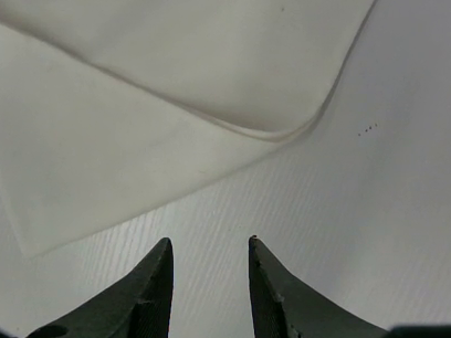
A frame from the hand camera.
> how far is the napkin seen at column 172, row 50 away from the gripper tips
roughly 19.8 centimetres
